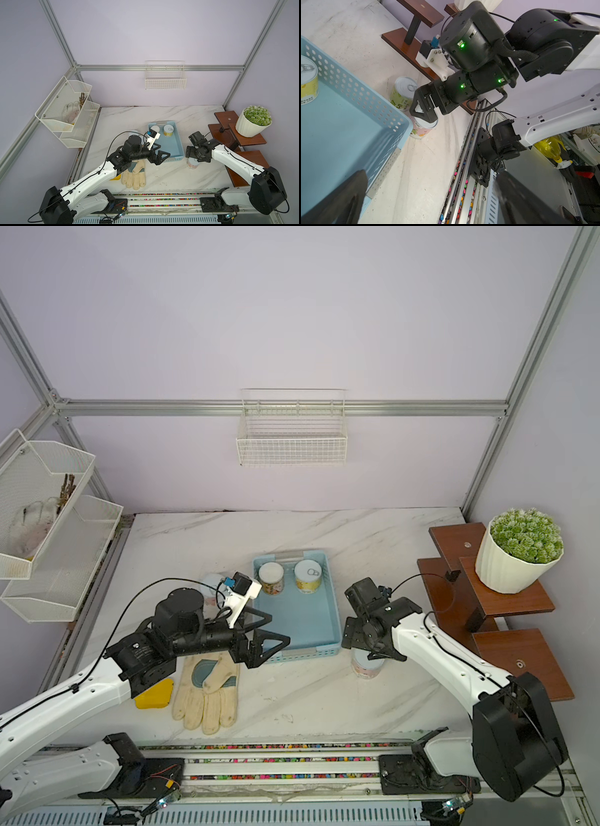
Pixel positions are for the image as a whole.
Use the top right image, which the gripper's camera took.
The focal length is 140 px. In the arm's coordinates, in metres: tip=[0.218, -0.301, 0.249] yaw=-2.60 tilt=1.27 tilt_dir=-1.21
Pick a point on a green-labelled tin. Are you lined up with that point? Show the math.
Green-labelled tin: at (403, 93)
Spot straight below the gripper: (370, 214)
Gap right in the image ≈ 0.002 m
Gap up in the image ≈ 0.232 m
Image right, in the arm's axes = (cos(yaw), sin(yaw)) = (cos(-2.60), sin(-2.60)) = (-0.857, -0.516)
Image up, in the arm's axes = (-sin(yaw), cos(yaw)) = (0.516, -0.857)
Move = gap right * image right + gap up * image up = 0.002 * (-0.857, -0.516) + 0.232 * (0.516, -0.857) = (0.118, -0.200) m
Target = tip + move = (0.218, -0.301) + (0.118, -0.200) = (0.336, -0.501) m
Distance to move = sqrt(0.118^2 + (-0.200)^2) = 0.232 m
Lined up (within 0.02 m)? 0.232 >= 0.02, so no
